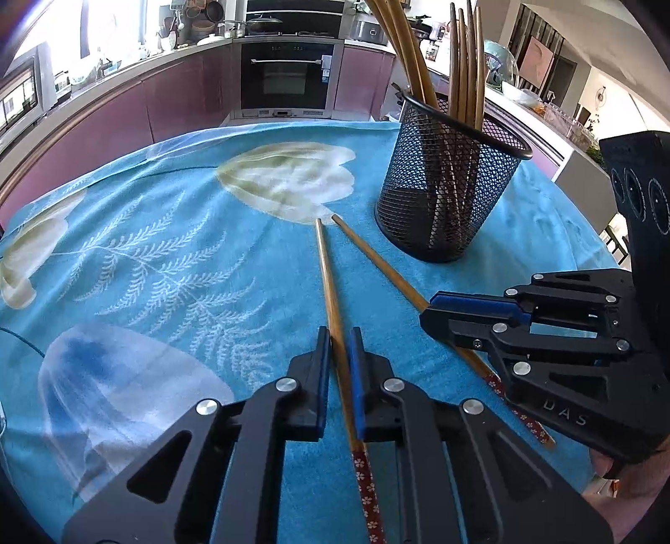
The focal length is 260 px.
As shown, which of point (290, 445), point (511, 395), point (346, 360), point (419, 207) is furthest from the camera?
point (419, 207)

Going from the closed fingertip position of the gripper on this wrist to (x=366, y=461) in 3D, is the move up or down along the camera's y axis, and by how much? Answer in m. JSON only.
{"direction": "down", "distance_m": 0.053}

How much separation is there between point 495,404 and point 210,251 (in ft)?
0.655

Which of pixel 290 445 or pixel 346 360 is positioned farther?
pixel 346 360

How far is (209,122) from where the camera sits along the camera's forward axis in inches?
55.03

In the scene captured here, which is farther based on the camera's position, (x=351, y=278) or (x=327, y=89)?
(x=327, y=89)

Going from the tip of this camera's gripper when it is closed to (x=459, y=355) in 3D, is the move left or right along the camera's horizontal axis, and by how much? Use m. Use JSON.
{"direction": "right", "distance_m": 0.072}

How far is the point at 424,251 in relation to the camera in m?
0.170

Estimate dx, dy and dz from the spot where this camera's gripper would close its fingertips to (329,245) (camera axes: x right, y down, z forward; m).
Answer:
(-0.005, -0.051, 0.038)

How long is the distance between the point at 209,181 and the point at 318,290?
13.8 centimetres

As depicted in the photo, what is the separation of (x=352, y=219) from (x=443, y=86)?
123.7cm

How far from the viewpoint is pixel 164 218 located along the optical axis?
163 mm

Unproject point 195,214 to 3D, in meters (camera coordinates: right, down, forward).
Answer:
(-0.106, -0.041, 0.168)

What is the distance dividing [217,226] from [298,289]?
0.250 ft

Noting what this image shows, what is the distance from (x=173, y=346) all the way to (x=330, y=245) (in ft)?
0.376

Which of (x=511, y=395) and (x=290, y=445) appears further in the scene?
(x=290, y=445)

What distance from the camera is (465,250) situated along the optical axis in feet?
0.596

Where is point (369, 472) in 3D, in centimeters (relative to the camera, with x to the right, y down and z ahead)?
(1.5, 9.2, 9.1)

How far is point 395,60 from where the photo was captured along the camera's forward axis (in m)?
1.437

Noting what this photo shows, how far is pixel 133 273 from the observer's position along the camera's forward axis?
130mm

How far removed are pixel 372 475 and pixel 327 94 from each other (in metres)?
2.409

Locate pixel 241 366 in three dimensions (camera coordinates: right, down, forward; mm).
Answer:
(-47, 47, 114)

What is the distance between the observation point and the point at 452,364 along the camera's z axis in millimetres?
130

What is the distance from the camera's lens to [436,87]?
39.59 inches

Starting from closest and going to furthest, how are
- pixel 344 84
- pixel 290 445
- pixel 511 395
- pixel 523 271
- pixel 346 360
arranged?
1. pixel 511 395
2. pixel 290 445
3. pixel 346 360
4. pixel 523 271
5. pixel 344 84

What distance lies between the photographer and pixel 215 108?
1465 millimetres

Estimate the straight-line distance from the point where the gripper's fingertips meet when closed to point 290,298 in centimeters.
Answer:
3.4
